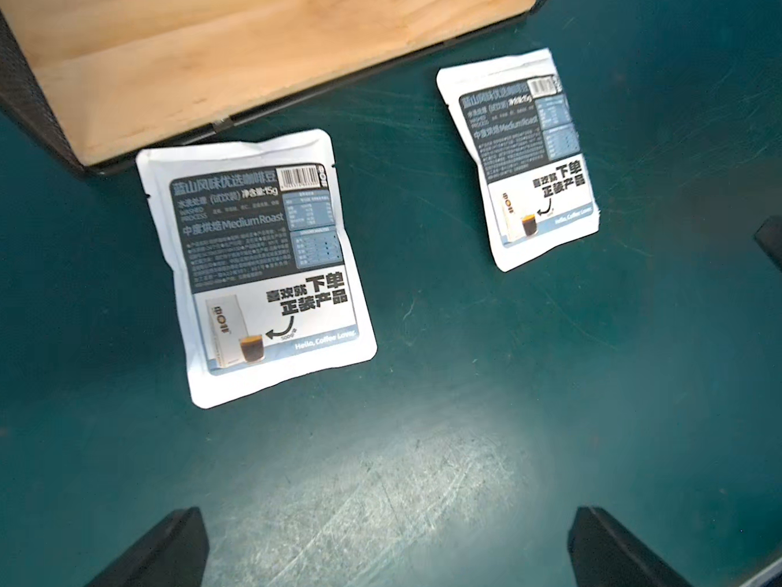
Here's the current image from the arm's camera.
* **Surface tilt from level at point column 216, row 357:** 7°
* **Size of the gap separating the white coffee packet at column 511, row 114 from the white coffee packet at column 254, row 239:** 3.0 inches
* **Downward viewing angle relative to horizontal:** 73°
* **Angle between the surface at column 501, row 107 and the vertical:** 89°
